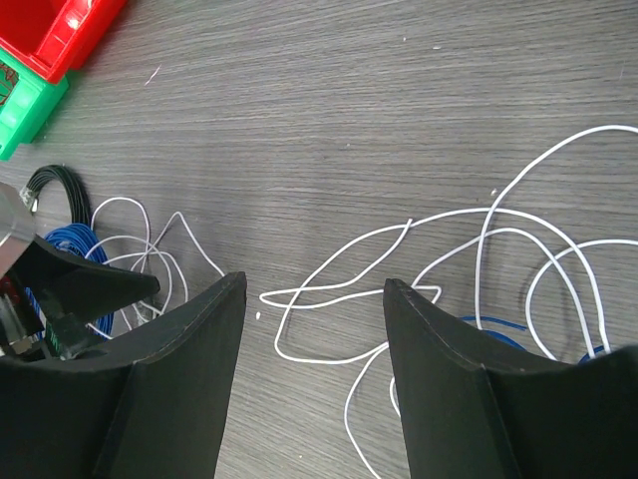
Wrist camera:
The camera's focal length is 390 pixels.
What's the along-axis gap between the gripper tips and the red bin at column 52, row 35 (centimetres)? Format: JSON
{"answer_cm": 29.2}

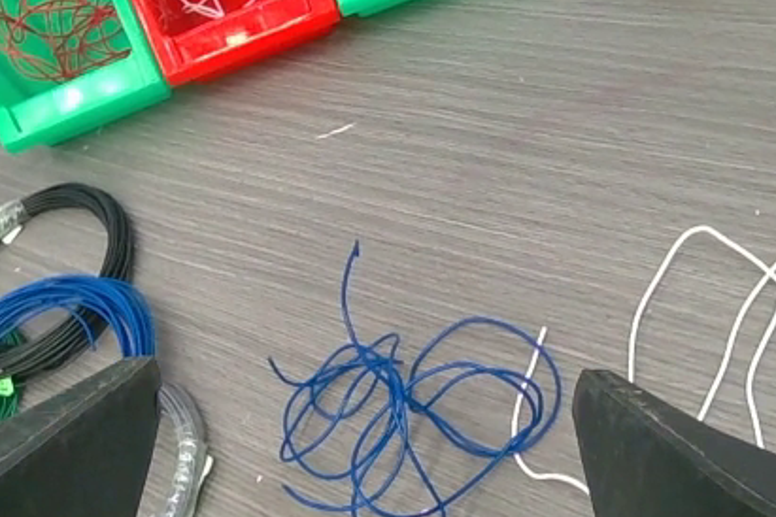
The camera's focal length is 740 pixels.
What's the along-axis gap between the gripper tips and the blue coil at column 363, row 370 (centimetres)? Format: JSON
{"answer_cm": 11.8}

